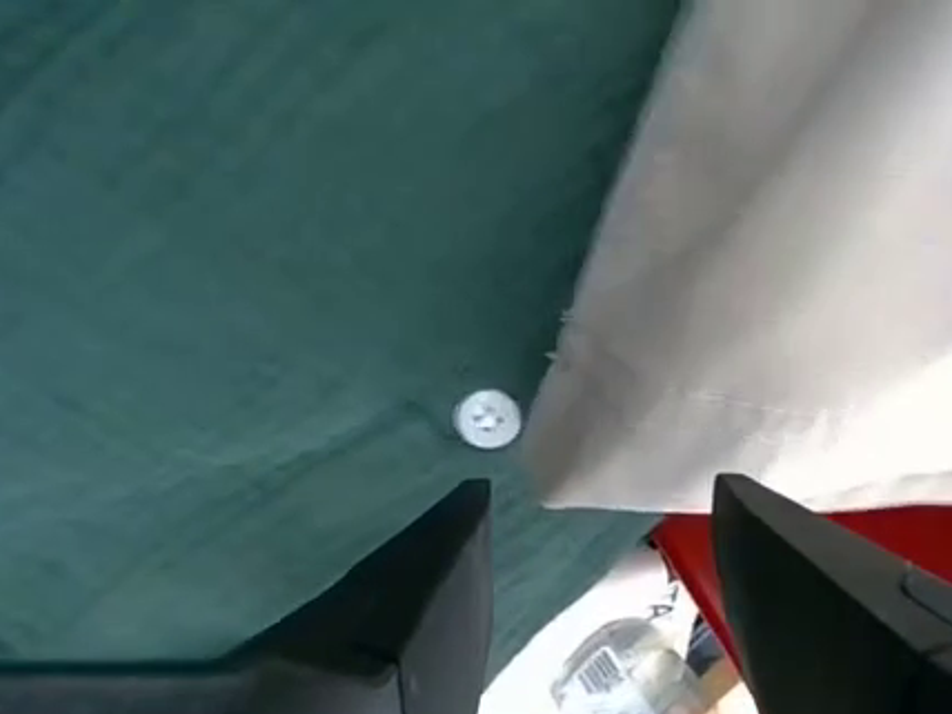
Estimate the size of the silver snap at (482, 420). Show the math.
True span ~ 1.4 cm
Opposite edges: (452, 420), (521, 420)
Span in pixels = 521 - 452 = 69 px
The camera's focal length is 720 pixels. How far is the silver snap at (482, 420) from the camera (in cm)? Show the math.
Distance from the camera = focal length * true span / span in pixels = 720 * 1.4 / 69 = 14.6 cm
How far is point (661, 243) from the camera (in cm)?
13.0
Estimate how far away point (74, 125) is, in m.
0.09
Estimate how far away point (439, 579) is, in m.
0.07
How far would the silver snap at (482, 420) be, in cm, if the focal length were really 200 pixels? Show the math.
Distance from the camera = focal length * true span / span in pixels = 200 * 1.4 / 69 = 4.1 cm
